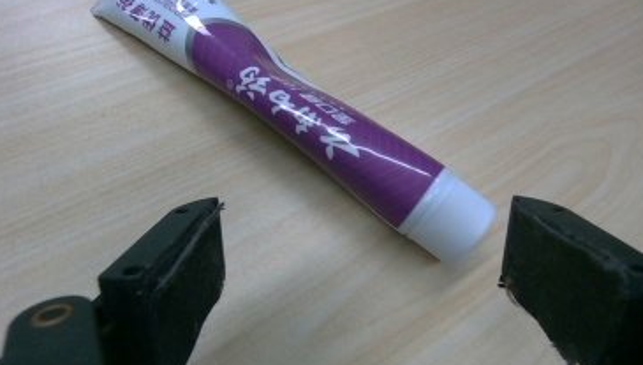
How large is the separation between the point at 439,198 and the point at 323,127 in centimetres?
4.6

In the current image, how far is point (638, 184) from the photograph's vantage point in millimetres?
178

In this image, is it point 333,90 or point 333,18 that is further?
point 333,18

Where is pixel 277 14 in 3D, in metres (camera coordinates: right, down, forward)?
(-0.023, -0.087, 0.201)

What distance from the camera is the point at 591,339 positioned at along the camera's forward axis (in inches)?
2.57

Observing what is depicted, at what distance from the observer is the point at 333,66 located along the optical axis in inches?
7.42

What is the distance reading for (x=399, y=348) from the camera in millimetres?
126

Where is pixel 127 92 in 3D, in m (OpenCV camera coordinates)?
(-0.081, -0.038, 0.164)

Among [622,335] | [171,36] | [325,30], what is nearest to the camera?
[622,335]

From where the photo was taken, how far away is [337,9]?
211 millimetres

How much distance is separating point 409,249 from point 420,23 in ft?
0.448

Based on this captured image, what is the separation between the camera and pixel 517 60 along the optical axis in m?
0.211

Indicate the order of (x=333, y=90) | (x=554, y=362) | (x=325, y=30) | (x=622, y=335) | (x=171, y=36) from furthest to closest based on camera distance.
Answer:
(x=325, y=30) > (x=333, y=90) > (x=171, y=36) > (x=554, y=362) > (x=622, y=335)

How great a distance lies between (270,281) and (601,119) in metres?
0.192

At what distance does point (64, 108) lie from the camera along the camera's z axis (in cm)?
15.5

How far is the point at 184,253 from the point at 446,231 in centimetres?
8.6

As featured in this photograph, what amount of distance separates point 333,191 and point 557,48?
0.570ft

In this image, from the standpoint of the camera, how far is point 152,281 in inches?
2.55

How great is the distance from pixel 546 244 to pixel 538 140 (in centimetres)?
12.6

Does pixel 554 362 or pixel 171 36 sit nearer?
pixel 554 362

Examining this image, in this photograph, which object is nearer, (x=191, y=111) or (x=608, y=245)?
(x=608, y=245)

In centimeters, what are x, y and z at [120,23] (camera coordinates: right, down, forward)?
(-8.9, -7.0, 17.3)

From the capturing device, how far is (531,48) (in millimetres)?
219
